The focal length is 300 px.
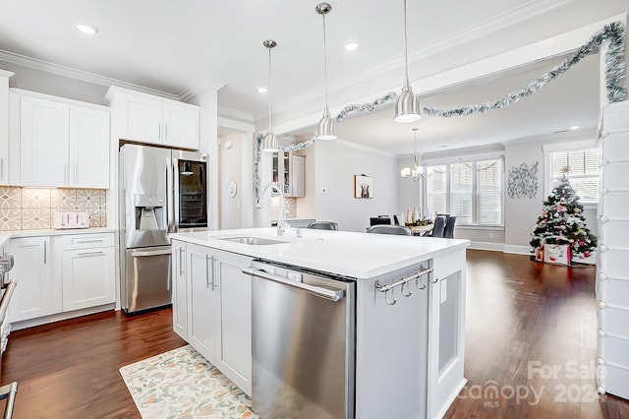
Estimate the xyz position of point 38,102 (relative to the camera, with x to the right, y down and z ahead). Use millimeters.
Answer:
(-2826, -1093, 3105)

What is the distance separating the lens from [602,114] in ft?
6.27

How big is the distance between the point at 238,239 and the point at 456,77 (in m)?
2.42

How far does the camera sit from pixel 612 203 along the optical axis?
6.07 ft

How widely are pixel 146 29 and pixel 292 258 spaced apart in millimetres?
2688

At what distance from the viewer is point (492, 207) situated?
791cm

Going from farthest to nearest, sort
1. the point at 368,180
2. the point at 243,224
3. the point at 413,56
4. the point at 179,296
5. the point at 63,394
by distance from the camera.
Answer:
the point at 368,180 → the point at 243,224 → the point at 413,56 → the point at 179,296 → the point at 63,394

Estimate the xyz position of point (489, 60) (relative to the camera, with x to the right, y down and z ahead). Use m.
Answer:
(1.49, -1.26, 2.57)

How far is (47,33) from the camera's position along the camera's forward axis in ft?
9.21

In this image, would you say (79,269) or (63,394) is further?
(79,269)

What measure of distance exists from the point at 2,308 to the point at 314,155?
18.8ft

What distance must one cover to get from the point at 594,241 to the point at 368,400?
21.5 feet

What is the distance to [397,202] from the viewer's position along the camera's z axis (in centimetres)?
941

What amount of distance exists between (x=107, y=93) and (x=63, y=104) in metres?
0.48

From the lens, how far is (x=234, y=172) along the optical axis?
562 centimetres

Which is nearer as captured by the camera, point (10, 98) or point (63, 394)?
point (63, 394)

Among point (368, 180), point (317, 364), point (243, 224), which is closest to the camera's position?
point (317, 364)

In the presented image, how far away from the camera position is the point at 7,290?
1.14m

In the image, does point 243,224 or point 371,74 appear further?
point 243,224

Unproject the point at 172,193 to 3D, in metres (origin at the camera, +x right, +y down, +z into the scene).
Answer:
(-1.69, -0.19, 3.61)

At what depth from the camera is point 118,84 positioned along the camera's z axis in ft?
12.7

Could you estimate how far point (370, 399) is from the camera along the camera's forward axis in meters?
1.24

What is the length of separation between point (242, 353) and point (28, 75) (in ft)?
12.8
